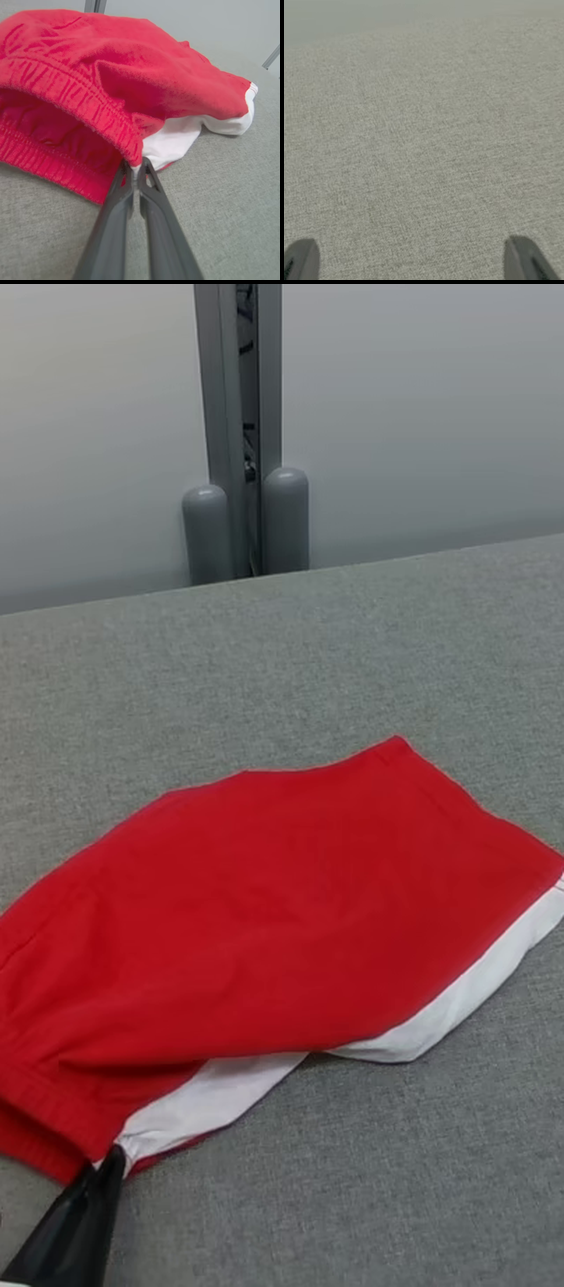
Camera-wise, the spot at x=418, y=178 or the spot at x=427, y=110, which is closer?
the spot at x=418, y=178

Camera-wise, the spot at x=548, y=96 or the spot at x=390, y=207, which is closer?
the spot at x=390, y=207

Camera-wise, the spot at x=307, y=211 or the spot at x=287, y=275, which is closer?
the spot at x=287, y=275

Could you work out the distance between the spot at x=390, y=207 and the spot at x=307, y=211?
39mm

